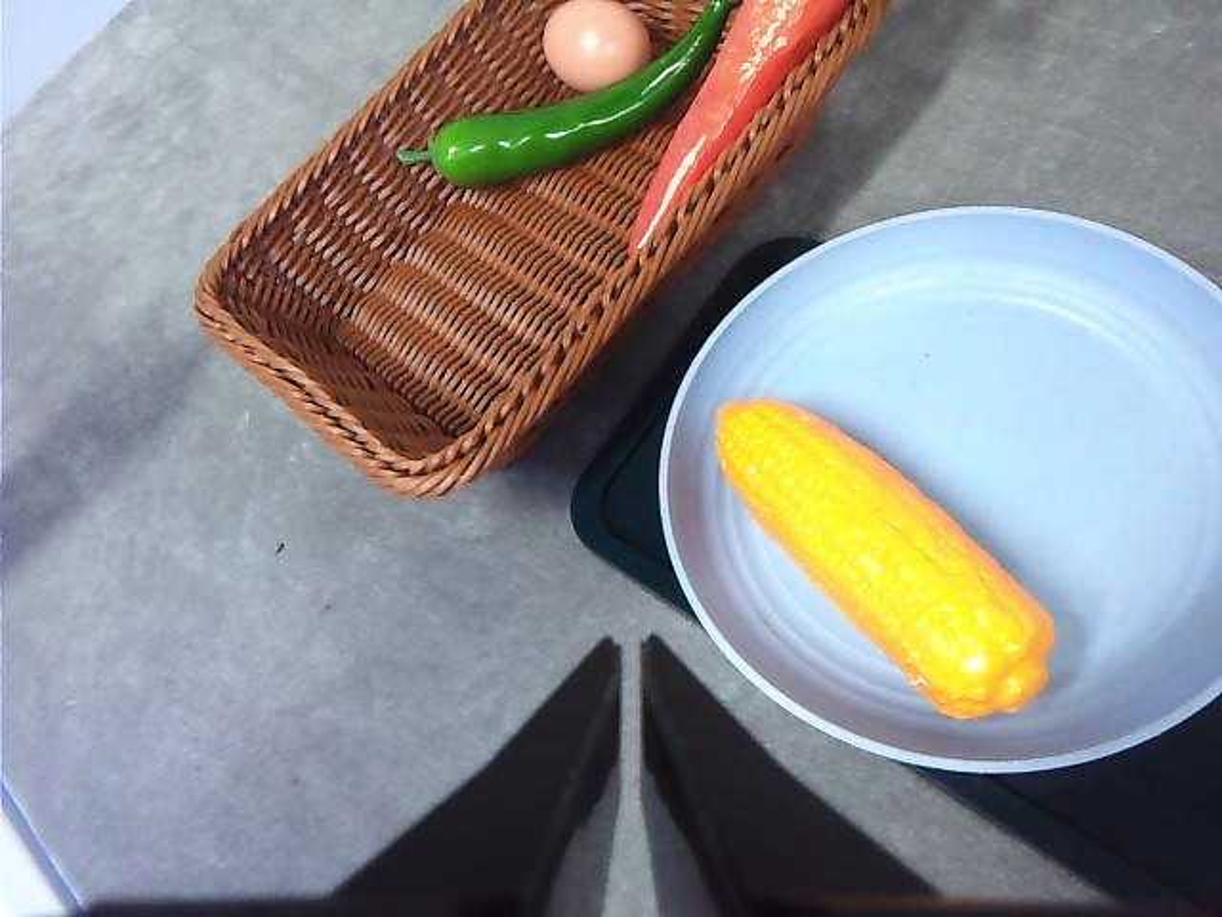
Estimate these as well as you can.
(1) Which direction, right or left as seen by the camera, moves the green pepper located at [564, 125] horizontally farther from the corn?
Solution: Left
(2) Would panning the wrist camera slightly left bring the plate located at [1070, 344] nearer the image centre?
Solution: No
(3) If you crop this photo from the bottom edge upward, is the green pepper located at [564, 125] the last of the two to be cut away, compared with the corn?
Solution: Yes
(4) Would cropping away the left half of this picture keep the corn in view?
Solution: Yes
